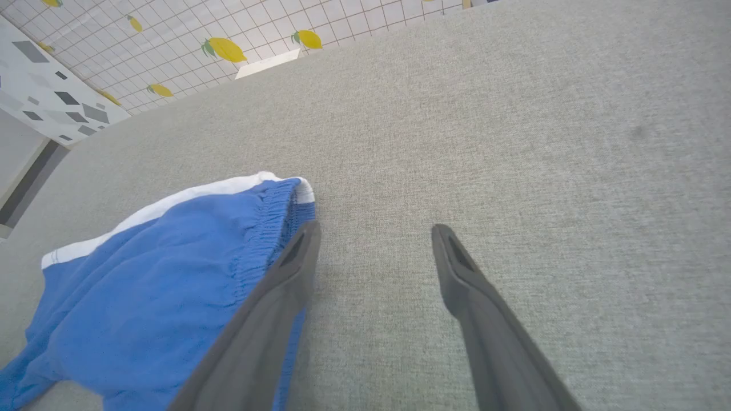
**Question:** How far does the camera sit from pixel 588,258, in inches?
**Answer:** 5.0 in

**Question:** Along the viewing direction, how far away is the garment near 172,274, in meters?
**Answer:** 0.129 m

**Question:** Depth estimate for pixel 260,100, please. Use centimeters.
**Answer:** 30.2 cm

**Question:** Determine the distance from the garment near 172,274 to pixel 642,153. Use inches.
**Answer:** 9.5 in

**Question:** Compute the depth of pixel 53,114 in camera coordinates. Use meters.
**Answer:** 1.095 m

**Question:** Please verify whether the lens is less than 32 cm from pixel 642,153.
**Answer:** yes

